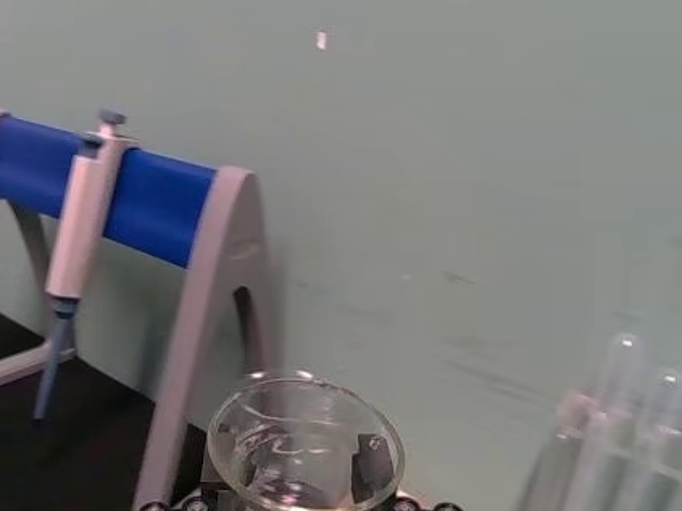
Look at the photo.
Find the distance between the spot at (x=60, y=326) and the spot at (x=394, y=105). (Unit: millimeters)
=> Roughly 289 mm
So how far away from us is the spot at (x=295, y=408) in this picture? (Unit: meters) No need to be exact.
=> Roughly 0.16 m
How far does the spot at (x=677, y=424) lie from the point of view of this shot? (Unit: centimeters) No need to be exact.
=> Roughly 37 cm
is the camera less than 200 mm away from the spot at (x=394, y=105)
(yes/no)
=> No
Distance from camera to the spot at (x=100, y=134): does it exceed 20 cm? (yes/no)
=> Yes
